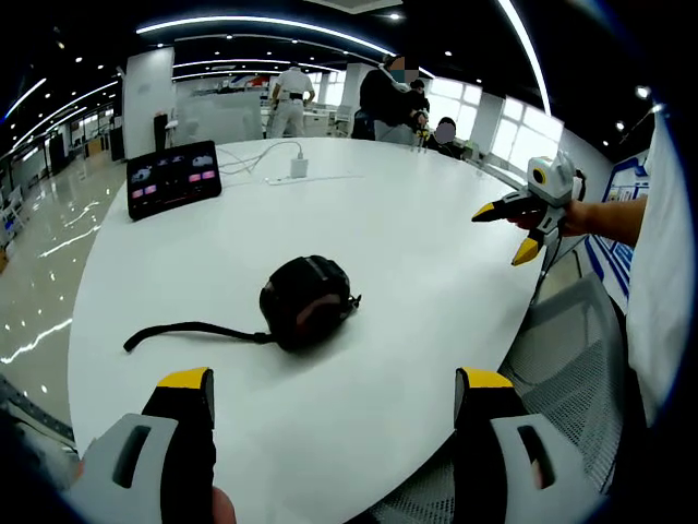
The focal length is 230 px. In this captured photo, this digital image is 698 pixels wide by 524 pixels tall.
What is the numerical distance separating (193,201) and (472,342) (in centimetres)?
58.0

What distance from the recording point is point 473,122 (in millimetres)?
3865

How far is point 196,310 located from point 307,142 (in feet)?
3.30

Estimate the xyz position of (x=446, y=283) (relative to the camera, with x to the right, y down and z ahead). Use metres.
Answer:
(0.169, 0.029, 0.348)

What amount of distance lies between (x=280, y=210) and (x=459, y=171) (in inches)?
47.82

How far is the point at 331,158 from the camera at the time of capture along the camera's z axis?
0.80m

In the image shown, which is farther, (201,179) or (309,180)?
(309,180)

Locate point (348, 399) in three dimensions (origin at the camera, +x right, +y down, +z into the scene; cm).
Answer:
(0.5, 12.7, 19.2)

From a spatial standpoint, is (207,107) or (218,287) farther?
(207,107)

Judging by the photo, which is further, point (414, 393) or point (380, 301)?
point (380, 301)

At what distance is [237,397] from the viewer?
171mm

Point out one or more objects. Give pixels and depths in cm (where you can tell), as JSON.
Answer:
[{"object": "tape measure", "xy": [305, 302], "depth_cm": 18.5}, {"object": "cable", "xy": [300, 153]}, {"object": "dark tablet", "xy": [172, 176], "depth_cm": 38.0}]

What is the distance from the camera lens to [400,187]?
668mm

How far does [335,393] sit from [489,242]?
519 mm

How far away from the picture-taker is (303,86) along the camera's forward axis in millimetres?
2063

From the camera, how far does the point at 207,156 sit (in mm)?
424

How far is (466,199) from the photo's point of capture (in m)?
0.74

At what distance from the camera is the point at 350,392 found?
0.20 m
